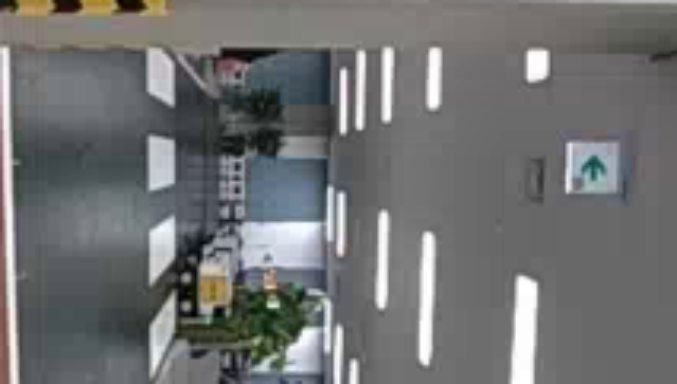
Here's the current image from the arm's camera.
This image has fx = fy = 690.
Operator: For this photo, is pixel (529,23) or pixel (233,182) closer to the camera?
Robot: Pixel (529,23)
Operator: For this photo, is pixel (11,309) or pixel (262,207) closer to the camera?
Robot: Pixel (11,309)
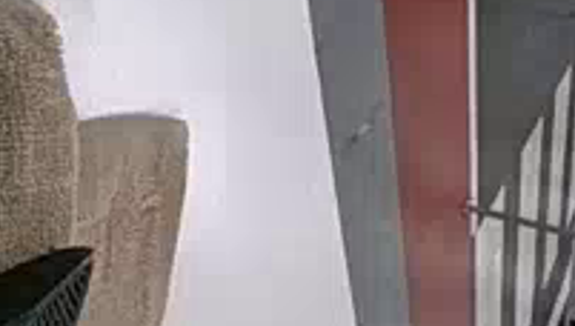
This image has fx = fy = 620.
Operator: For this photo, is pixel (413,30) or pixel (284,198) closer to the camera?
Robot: Pixel (284,198)
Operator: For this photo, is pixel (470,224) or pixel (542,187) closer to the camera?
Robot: Pixel (470,224)
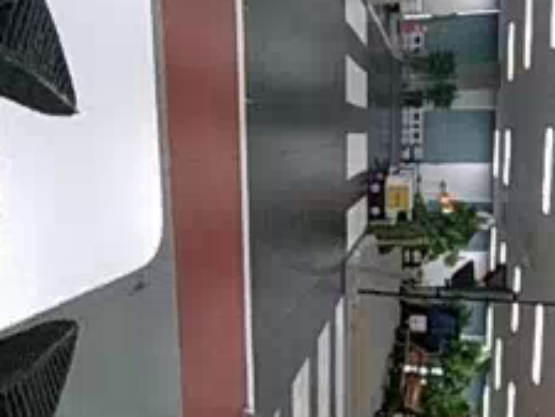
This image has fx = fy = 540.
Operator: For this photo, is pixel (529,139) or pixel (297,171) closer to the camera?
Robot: Pixel (297,171)
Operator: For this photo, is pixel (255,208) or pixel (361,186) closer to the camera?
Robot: Pixel (255,208)
